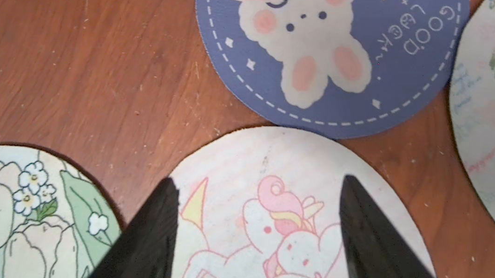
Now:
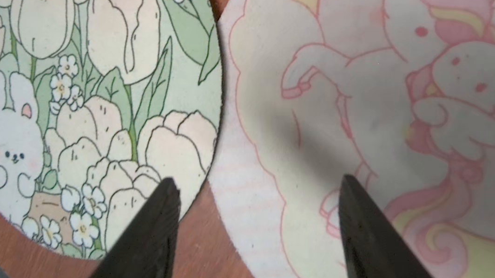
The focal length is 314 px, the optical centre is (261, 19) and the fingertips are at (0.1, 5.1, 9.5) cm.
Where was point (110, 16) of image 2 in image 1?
[28, 256]
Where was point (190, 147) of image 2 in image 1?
out of view
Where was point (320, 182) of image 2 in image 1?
out of view
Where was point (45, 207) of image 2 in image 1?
out of view
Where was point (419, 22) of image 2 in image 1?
[265, 223]
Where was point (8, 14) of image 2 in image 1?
out of view
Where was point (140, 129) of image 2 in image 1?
out of view
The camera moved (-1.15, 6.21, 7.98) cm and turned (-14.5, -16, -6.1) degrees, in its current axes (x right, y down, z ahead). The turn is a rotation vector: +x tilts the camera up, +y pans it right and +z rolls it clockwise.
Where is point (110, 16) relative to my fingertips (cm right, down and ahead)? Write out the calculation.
Match in image 1: (28, 256)
Lens distortion: small, but non-square pixels can throw off triangulation
Depth by eye ≈ 15.2 cm
Right of the camera = (x - centre x) * depth / focal length = (110 - 261) * 15.2 / 314 = -7.3 cm
Down from the camera = (y - centre y) * depth / focal length = (16 - 19) * 15.2 / 314 = -0.1 cm
From the fingertips = (right, down, depth) - fingertips = (-7.3, -0.1, 15.2) - (0.1, 5.1, 9.5) = (-7.4, -5.2, 5.7) cm
Is that point where the fingertips would close? no
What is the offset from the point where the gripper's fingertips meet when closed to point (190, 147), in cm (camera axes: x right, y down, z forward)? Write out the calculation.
Match in image 1: out of view, so can't triangulate
Depth by eye ≈ 13.9 cm
Right of the camera ≈ -3.2 cm
Down from the camera ≈ 5.3 cm
From the fingertips = (right, down, depth) - fingertips = (-3.2, 5.3, 13.9) - (0.1, 5.1, 9.5) = (-3.3, 0.2, 4.4) cm
Is that point where the fingertips would close? no
